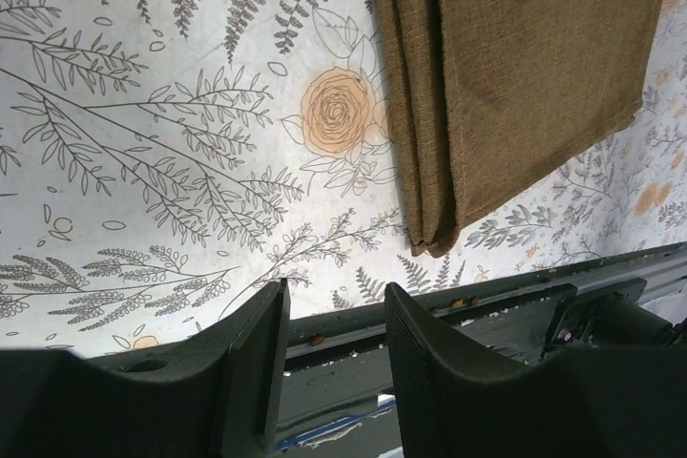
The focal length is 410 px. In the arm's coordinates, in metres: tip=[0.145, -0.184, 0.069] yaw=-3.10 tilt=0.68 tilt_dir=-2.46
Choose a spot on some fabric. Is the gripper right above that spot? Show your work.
Fabric: pixel (515, 72)
Where the gripper would land: (265, 222)
Offset right in the picture: about 0.158 m
Offset up in the picture: about 0.058 m
Picture right, in the arm's axes = (cos(yaw), sin(yaw)) = (cos(-3.10), sin(-3.10)) = (-0.999, -0.042)
Picture up, in the arm's axes = (-sin(yaw), cos(yaw)) = (0.042, -0.999)
Move = offset right * picture right + offset up * picture up = 0.158 * (-0.999, -0.042) + 0.058 * (0.042, -0.999) = (-0.155, -0.065) m
New position = tip + move = (0.145, -0.184) + (-0.155, -0.065) = (-0.010, -0.249) m
Distance to move = sqrt((-0.155)^2 + (-0.065)^2) = 0.168 m
Lined up (within 0.02 m)? 0.168 >= 0.02, so no
